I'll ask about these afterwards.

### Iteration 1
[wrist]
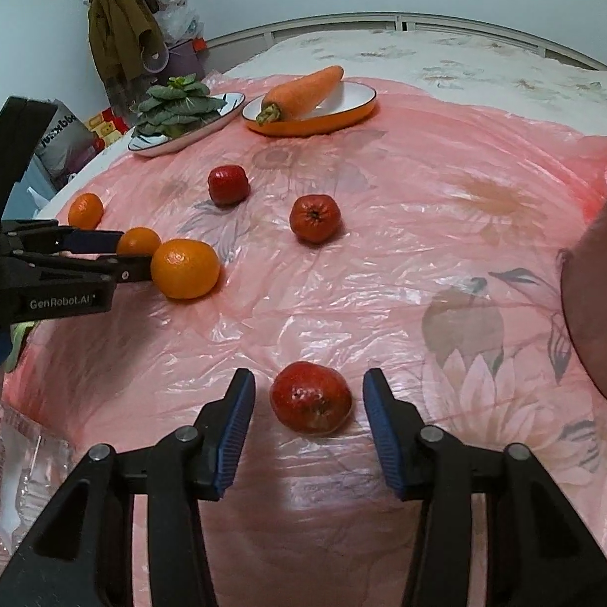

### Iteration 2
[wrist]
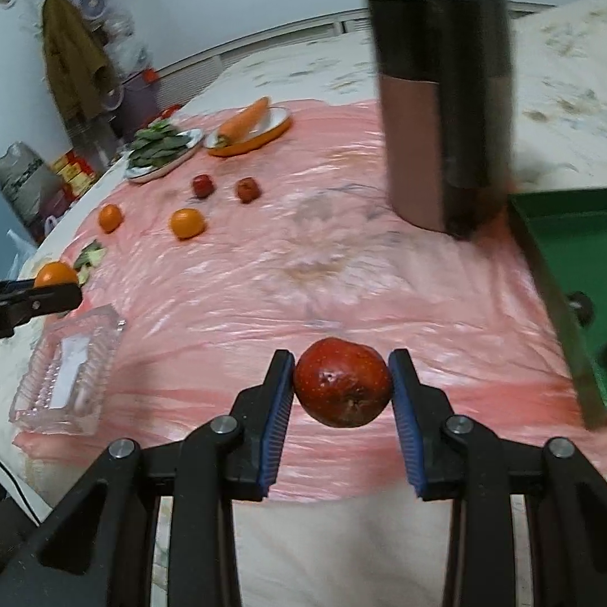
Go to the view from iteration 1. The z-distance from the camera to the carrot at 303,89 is 29.4 cm.
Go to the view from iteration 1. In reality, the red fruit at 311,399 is 3.3 cm wide.
